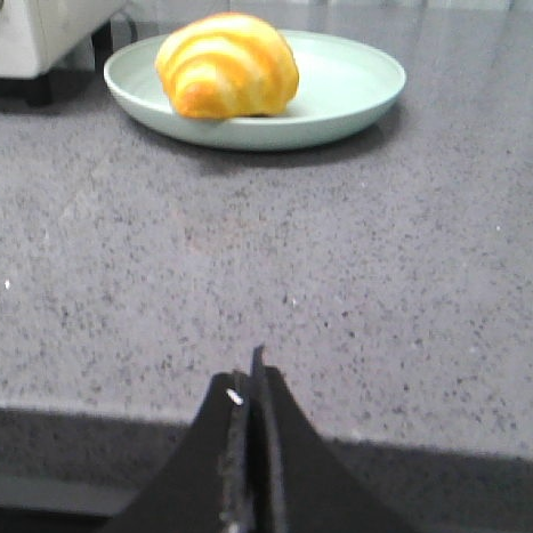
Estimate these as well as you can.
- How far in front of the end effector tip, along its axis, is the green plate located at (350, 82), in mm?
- approx. 327 mm
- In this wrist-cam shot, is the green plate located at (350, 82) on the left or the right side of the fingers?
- right
